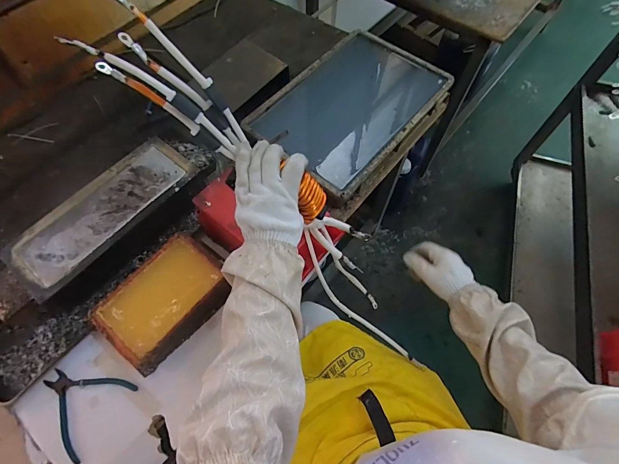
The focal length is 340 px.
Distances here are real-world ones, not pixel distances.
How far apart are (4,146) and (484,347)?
1087mm

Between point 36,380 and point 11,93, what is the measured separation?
0.721 metres

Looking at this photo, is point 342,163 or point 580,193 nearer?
point 342,163

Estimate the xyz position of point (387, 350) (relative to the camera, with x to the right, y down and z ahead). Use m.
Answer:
(0.145, 0.220, 0.624)

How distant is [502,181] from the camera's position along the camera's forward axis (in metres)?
1.592

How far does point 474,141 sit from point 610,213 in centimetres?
83.1

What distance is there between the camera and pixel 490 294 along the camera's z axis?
0.490m

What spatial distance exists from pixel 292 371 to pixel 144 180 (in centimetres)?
47.5

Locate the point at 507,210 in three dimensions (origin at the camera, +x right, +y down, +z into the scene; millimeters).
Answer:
(860, -93, 1463)

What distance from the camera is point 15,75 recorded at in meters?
0.824

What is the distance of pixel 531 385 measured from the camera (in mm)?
412

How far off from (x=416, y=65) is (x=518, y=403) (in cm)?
74.4

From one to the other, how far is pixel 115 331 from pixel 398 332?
118.4 cm

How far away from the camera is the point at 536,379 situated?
0.414 metres

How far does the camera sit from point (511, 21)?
1.034 meters

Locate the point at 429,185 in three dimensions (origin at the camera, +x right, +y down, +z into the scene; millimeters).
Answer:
(589, -227, 1654)

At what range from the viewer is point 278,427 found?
1.075ft

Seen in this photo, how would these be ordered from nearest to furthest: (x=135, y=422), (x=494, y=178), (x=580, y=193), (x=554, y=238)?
1. (x=135, y=422)
2. (x=580, y=193)
3. (x=554, y=238)
4. (x=494, y=178)

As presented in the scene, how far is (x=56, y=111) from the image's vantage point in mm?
854

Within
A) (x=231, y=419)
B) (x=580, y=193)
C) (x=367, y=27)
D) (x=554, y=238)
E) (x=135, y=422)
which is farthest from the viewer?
(x=367, y=27)

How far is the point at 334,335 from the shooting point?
2.147 feet

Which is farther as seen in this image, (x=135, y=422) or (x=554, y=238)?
(x=554, y=238)

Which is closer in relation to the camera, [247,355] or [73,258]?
[247,355]
